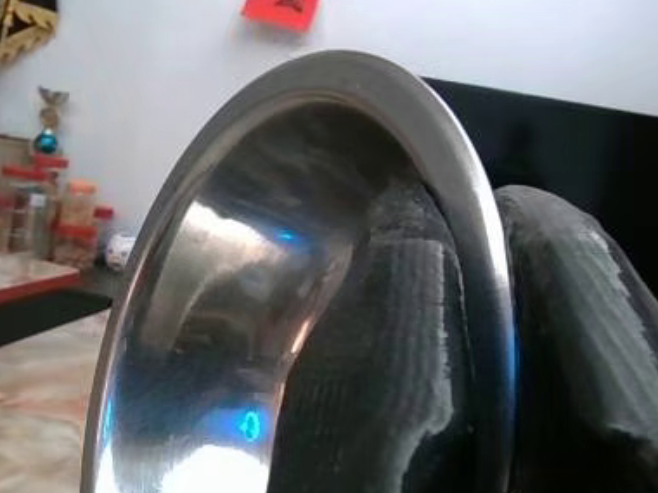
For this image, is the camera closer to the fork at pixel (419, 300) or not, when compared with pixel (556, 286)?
This photo doesn't show any fork.

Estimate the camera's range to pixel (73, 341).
It's about 740 mm away.

